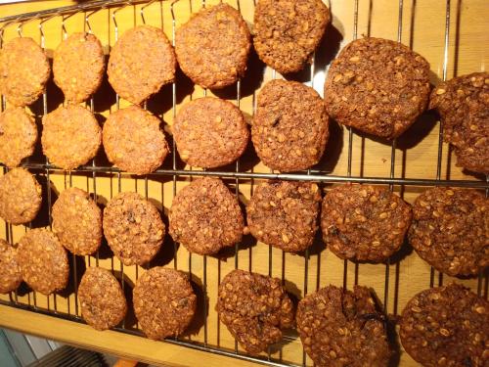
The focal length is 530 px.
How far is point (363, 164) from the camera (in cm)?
43.8
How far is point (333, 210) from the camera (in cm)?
41.4
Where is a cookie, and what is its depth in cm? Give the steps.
Location: (377, 87)
Endpoints: (325, 89), (428, 84)
Size in the image = √((428 - 325)² + (89 - 84)²) = 103 px
Real size ≈ 7.8 cm
Distance from the camera = focal length × real size / size in the image = 530 × 7.8 / 103 = 40.1 cm
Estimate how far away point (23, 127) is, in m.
0.53
